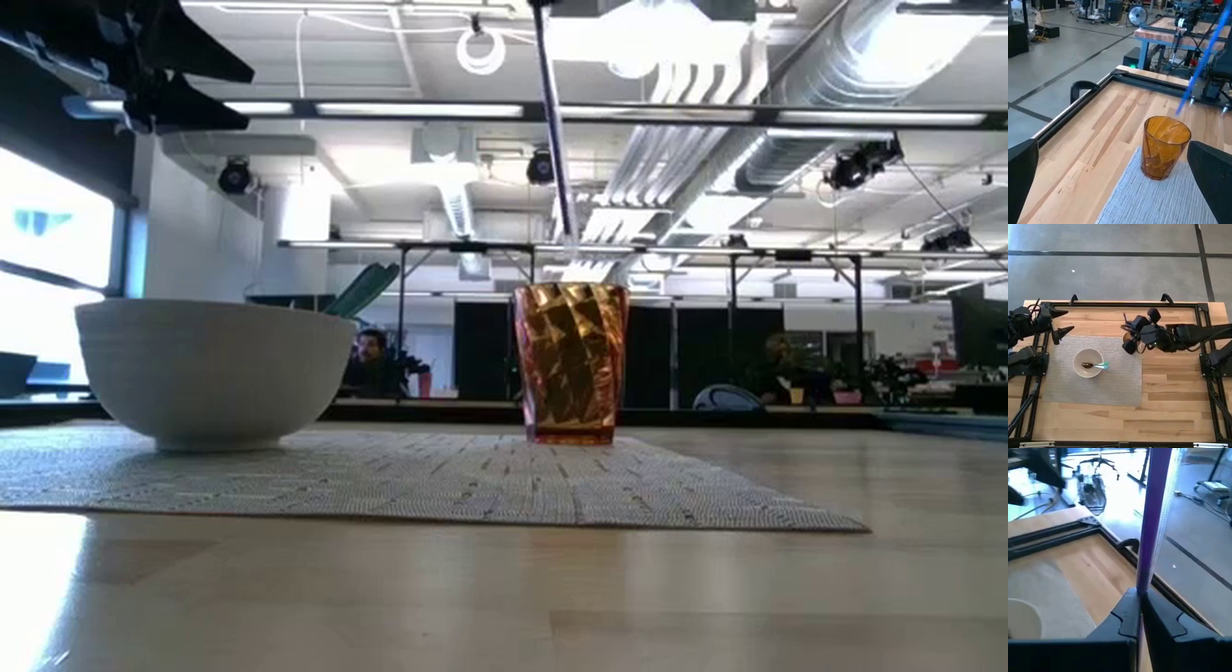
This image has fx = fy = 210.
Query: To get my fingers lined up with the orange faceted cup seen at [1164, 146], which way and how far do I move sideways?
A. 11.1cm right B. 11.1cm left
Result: A.
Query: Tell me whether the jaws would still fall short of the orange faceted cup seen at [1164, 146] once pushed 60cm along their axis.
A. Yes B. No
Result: B.
